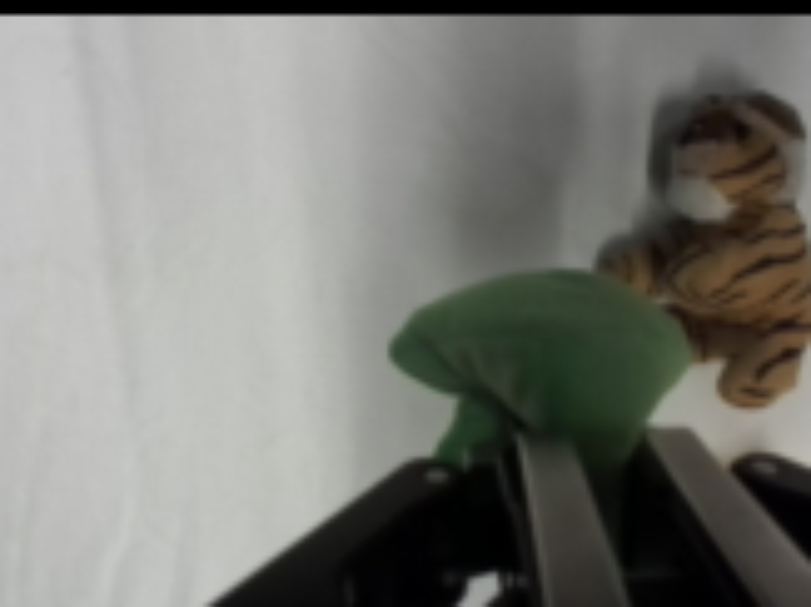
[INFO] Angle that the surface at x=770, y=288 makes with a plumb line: 82°
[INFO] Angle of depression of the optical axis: 79°
